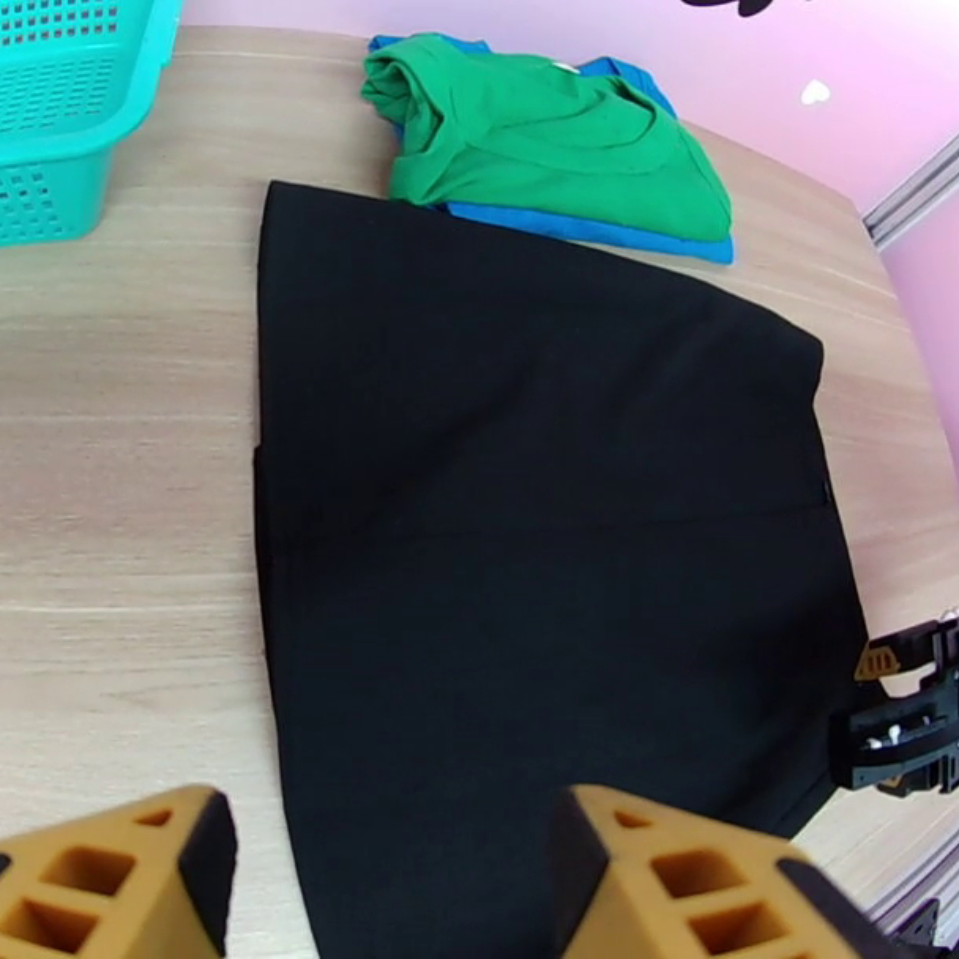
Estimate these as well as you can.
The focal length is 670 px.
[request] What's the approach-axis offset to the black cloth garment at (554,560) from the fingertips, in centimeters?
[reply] roughly 21.1 centimeters
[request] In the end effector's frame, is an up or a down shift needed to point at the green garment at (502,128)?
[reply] up
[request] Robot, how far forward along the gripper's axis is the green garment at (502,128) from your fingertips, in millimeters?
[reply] roughly 349 millimeters
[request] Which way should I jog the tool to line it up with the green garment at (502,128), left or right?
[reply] right
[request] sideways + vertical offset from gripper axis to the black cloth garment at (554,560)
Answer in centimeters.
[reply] 8.3 centimeters to the right; 9.3 centimeters down
